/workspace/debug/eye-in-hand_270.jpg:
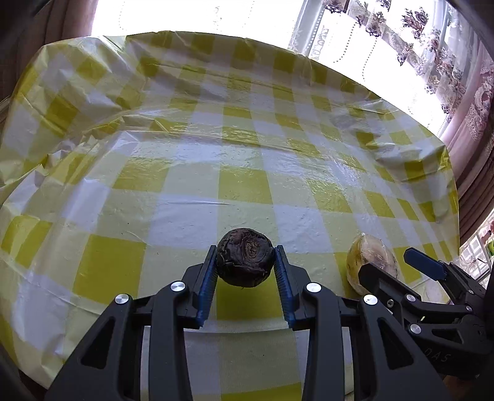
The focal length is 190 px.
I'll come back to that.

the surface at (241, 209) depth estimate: 0.184 m
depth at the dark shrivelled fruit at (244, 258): 0.102 m
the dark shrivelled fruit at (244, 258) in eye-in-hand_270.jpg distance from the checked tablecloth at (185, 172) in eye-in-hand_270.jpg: 0.134 m
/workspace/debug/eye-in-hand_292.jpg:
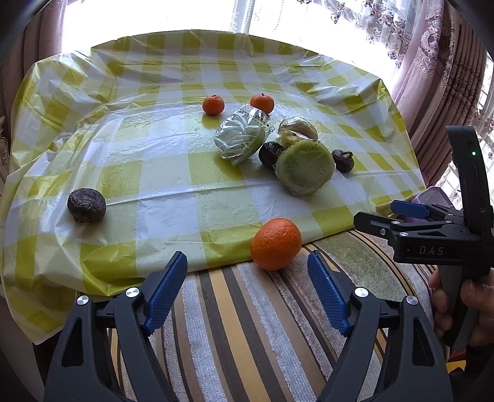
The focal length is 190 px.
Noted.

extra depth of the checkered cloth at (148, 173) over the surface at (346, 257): 0.036 m
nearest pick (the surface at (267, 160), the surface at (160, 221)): the surface at (160, 221)
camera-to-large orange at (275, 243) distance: 0.126 m
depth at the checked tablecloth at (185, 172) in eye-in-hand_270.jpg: 0.199 m
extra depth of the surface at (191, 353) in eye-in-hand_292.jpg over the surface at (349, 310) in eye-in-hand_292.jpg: 0.029 m
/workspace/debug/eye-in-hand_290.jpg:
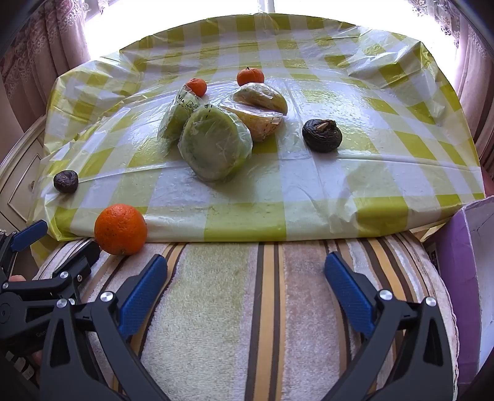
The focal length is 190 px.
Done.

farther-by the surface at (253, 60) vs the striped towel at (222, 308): 0.318 m
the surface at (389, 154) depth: 0.162 m
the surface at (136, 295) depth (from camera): 0.070 m
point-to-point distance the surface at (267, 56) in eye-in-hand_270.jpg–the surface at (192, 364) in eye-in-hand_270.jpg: 0.595 m
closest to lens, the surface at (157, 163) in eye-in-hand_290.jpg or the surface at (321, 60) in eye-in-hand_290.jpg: the surface at (157, 163) in eye-in-hand_290.jpg
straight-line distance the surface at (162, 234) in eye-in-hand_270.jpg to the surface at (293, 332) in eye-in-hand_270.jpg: 0.129 m
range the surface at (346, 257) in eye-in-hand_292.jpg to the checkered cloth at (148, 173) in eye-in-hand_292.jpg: 0.220 m
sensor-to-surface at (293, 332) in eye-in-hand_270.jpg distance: 0.115 m
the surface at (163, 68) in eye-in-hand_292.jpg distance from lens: 0.394 m
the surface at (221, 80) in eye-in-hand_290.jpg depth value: 0.332 m
